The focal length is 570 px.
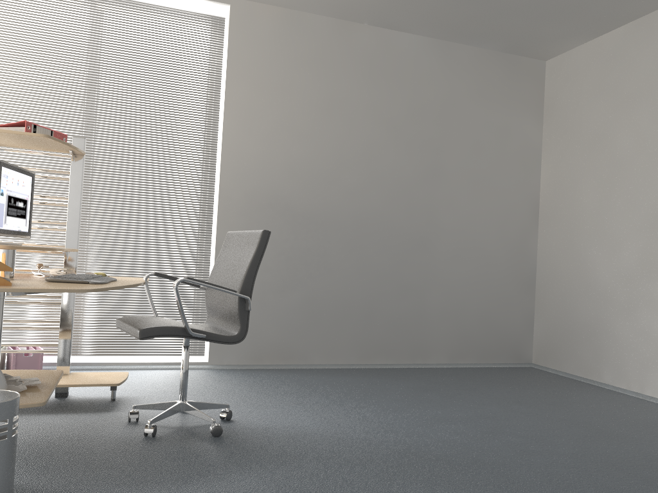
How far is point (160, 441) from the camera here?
2.70 m

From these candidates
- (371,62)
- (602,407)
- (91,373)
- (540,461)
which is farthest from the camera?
(371,62)

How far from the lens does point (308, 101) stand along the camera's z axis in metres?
4.80

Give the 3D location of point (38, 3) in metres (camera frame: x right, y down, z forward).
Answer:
(-2.14, -1.80, 4.21)

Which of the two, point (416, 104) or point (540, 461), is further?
point (416, 104)

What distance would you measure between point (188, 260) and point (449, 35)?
119 inches

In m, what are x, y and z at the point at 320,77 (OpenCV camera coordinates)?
(-0.07, -1.43, 4.84)

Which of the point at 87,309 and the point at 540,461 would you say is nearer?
the point at 540,461

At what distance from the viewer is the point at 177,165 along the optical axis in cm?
452

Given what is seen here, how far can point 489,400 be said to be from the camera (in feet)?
12.9

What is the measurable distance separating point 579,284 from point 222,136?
10.9ft

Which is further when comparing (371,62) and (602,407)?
(371,62)

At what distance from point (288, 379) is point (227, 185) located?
1.60m

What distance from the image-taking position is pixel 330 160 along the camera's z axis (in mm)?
4863

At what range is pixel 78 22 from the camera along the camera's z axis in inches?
169

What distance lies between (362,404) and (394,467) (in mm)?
1105

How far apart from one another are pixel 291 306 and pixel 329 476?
7.96ft

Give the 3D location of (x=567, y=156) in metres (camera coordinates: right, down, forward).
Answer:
(2.19, -0.83, 5.24)

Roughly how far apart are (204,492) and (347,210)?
122 inches

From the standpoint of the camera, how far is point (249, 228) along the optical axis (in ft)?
15.2

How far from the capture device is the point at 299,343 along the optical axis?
4762mm

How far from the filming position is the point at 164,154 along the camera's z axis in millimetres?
4485

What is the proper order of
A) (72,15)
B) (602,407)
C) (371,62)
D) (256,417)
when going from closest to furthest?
(256,417)
(602,407)
(72,15)
(371,62)
